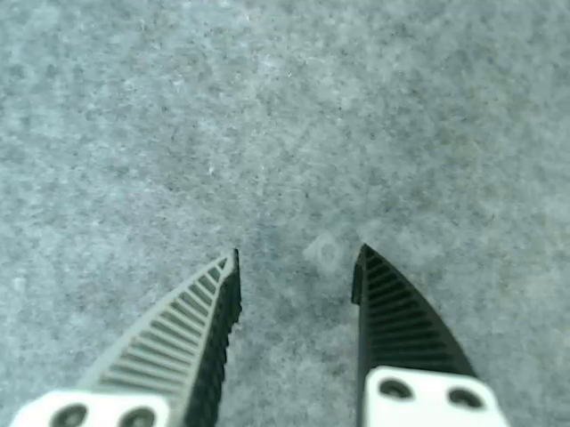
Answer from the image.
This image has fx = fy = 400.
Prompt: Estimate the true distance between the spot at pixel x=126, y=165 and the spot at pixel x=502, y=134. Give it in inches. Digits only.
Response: 5.4

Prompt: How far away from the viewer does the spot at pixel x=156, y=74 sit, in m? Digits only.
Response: 0.137

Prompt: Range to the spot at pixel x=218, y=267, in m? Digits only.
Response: 0.117

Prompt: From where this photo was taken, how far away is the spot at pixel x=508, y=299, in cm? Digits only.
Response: 15.4

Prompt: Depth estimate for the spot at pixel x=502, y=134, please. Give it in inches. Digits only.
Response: 5.9

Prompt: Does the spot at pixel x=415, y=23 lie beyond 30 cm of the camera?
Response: No

